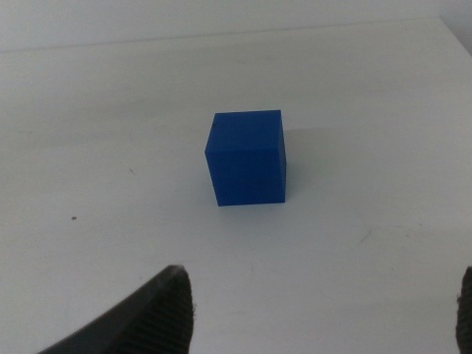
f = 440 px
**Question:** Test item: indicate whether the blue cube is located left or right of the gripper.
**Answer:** left

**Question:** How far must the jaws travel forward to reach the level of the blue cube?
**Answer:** around 188 mm

